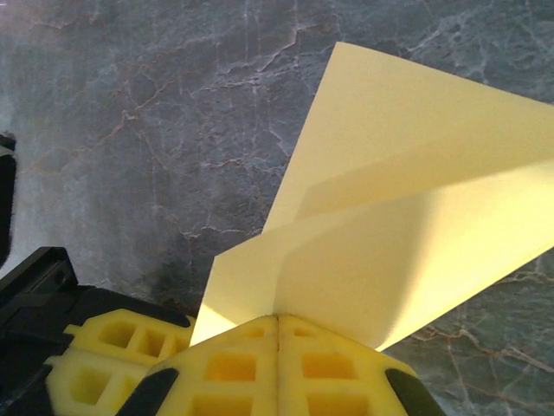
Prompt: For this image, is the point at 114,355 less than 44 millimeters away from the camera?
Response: no

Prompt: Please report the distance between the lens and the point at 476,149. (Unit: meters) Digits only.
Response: 0.072

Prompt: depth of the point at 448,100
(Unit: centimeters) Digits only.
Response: 7.7

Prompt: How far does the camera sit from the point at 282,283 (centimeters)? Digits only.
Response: 9.1

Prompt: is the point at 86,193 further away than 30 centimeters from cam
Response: no

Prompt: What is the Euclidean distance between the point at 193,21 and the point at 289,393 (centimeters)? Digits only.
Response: 14.3

